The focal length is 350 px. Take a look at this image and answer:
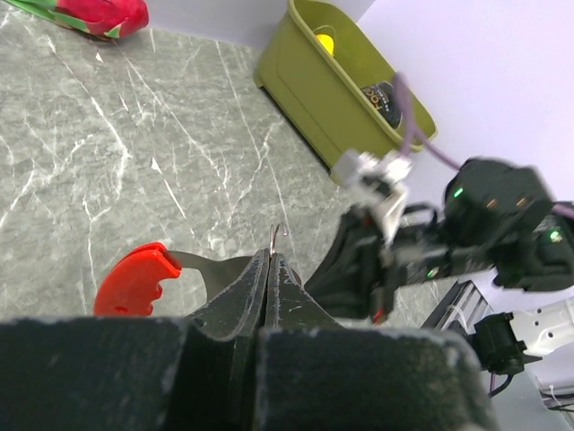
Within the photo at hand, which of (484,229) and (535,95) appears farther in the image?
(535,95)

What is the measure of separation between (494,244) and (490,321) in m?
0.357

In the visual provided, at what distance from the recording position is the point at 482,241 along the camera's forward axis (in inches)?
11.62

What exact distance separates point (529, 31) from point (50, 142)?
0.872 metres

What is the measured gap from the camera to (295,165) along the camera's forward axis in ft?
2.217

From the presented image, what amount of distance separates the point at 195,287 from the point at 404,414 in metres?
0.415

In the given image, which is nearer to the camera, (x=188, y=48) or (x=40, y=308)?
(x=40, y=308)

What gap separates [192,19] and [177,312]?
1.843 feet

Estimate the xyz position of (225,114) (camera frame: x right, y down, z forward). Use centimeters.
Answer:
(-10.8, -18.5, 62.7)

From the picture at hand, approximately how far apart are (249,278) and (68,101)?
1.513 feet

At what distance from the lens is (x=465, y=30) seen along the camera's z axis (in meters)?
0.767

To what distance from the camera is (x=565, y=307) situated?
0.509 metres

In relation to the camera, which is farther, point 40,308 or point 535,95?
point 535,95

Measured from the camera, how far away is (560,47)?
0.680 m

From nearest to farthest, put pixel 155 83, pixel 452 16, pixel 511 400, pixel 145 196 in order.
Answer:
1. pixel 145 196
2. pixel 155 83
3. pixel 511 400
4. pixel 452 16

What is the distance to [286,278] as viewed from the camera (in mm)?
110

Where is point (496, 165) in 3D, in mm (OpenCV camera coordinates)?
(172, -43, 285)

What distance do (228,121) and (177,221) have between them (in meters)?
0.245

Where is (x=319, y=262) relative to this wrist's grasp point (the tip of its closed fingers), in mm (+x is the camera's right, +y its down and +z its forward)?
(62, 56, 429)

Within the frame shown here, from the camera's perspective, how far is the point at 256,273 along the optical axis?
4.52 inches

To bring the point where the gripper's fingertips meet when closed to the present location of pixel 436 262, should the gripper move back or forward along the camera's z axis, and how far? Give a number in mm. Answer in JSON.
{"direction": "forward", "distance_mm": 170}

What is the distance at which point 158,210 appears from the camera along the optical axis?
0.444 metres

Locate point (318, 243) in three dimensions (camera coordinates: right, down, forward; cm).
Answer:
(5.6, 4.4, 60.0)

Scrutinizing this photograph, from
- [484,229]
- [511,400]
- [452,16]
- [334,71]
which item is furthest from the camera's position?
[452,16]

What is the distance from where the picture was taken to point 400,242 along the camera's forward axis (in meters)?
0.321

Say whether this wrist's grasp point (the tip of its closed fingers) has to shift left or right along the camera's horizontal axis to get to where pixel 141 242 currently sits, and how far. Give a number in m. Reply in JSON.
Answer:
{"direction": "left", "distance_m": 0.163}

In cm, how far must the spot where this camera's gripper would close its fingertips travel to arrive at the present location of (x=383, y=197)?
16.9
